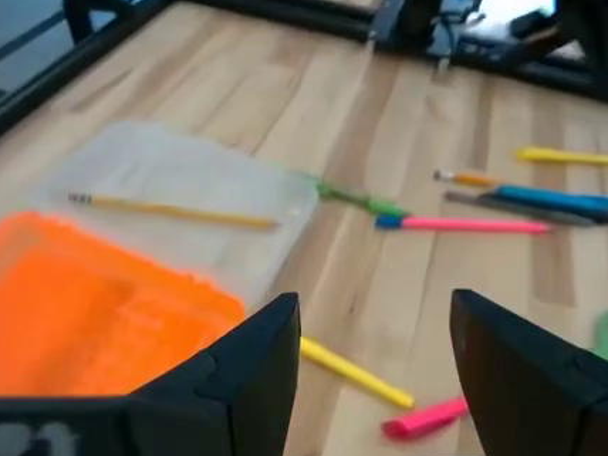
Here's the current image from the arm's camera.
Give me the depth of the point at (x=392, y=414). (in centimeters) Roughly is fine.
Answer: The point at (x=392, y=414) sits about 32 centimeters away.
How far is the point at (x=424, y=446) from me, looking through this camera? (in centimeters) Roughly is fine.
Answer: 31 centimeters from the camera.
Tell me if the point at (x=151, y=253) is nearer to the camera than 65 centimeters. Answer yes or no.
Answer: Yes
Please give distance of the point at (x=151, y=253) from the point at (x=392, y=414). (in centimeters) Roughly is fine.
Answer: That's roughly 23 centimeters.
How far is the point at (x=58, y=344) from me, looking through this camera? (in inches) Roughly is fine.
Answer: About 13 inches from the camera.
